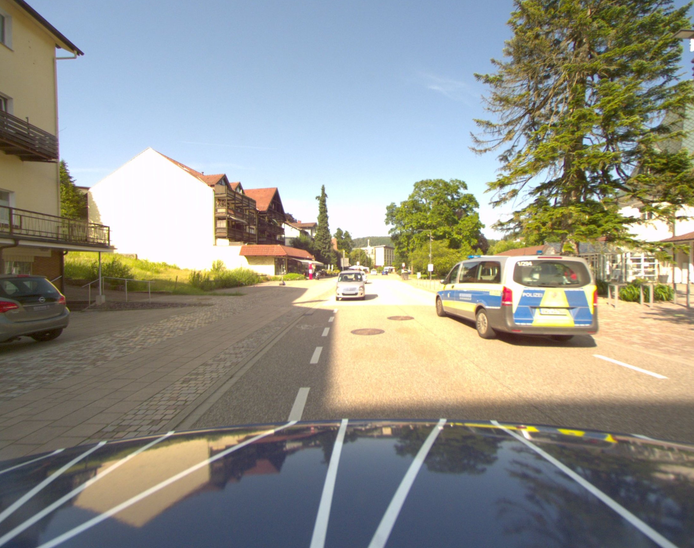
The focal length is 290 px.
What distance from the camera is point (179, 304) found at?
562 inches

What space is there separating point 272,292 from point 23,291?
15919 millimetres

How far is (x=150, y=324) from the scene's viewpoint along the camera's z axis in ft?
31.6

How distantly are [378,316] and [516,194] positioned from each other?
381 inches

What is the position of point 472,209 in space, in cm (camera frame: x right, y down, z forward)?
(2435, -1245, 5665)

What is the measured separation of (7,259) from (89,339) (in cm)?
769

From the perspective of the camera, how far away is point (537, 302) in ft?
16.0

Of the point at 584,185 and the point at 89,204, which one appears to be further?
the point at 89,204

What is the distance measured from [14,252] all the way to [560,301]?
1740 cm

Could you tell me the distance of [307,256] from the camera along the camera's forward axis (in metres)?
48.1

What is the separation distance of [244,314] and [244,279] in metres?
17.7

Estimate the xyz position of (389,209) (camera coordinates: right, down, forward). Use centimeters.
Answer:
(1063, -1636, 7326)

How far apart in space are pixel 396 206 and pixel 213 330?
69760mm

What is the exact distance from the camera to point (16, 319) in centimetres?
557

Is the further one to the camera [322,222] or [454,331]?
[322,222]

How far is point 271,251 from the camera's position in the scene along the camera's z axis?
39.2 meters

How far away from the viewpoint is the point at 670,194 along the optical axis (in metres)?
11.7

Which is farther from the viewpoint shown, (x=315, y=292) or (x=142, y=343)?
(x=315, y=292)

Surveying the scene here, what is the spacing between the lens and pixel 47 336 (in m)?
6.09

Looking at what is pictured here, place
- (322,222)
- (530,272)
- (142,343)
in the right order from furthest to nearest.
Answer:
(322,222), (142,343), (530,272)

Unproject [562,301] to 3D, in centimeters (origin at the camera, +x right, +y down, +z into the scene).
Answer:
(359, 46, 484)

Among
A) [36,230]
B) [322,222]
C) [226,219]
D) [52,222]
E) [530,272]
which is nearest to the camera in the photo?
[530,272]

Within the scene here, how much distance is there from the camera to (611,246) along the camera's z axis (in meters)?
11.6
